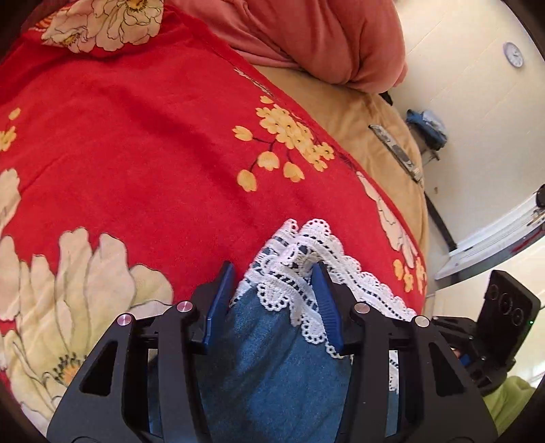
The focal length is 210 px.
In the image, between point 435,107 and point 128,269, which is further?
point 435,107

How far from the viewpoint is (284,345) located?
0.096 m

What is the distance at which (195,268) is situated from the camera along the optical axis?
0.104 metres

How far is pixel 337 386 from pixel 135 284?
0.126 m

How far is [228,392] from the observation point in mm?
73

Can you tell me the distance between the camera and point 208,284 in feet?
0.301

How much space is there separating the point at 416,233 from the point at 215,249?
0.269 metres

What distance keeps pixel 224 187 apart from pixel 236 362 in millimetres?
101

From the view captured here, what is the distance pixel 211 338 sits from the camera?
67mm

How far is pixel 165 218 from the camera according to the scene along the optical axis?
0.107 m

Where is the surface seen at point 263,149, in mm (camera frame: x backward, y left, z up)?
(-156, 6, 52)

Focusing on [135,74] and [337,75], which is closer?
[135,74]

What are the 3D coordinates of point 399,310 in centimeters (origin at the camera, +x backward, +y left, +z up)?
(-12.8, -9.8, -7.1)

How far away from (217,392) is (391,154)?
1.424ft

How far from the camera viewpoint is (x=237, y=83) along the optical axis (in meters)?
0.187

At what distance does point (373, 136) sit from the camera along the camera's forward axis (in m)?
0.352

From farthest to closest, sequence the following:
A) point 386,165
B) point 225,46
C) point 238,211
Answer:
point 386,165 > point 225,46 > point 238,211

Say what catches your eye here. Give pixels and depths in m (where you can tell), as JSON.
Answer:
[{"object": "pink duvet", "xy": [324, 37]}, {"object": "lace hem", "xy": [300, 259]}, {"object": "dark remote", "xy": [397, 153], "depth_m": 0.370}]
